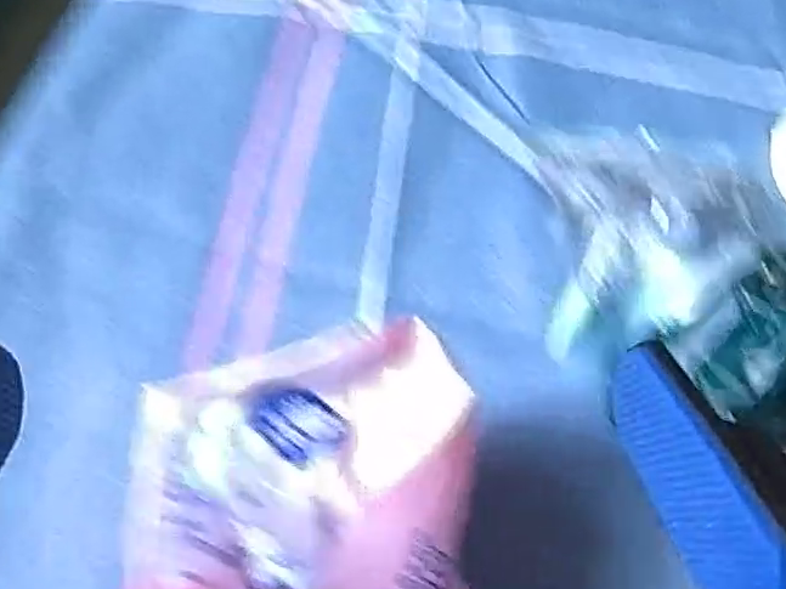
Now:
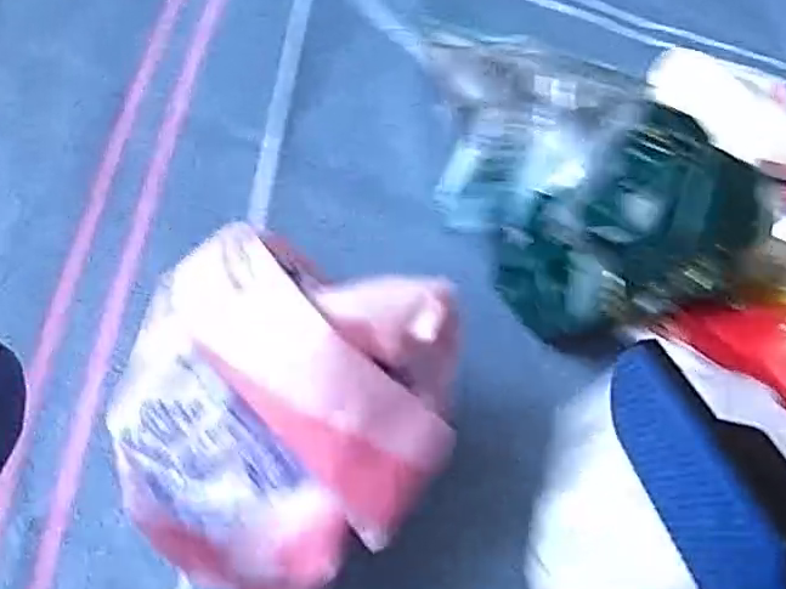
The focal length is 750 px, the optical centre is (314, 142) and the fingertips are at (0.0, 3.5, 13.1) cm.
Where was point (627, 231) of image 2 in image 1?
[749, 395]
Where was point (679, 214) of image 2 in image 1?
out of view
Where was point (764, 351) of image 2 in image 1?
out of view
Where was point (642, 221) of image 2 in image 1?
[764, 383]
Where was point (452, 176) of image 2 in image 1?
[564, 319]
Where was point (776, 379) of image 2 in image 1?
out of view
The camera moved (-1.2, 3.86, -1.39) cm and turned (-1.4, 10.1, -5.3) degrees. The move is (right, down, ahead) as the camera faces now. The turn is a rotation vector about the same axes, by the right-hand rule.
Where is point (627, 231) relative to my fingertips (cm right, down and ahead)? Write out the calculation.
Match in image 1: (749, 395)
Lens distortion: too large to triangulate
Estimated depth ≈ 16.2 cm
Right of the camera ≈ 7.3 cm
Down from the camera ≈ 2.1 cm
Offset = (right, down, depth) − fingertips = (7.3, 2.1, 16.2) − (0.0, 3.5, 13.1) = (7.3, -1.4, 3.1) cm
If I closed now, would that point be between the fingertips? no
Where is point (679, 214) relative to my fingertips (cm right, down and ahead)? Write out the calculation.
Match in image 1: out of view, so can't triangulate
Estimated depth ≈ 15.6 cm
Right of the camera ≈ 8.4 cm
Down from the camera ≈ 1.6 cm
Offset = (right, down, depth) − fingertips = (8.4, 1.6, 15.6) − (0.0, 3.5, 13.1) = (8.4, -1.9, 2.5) cm
If I closed now, would that point be between the fingertips? no
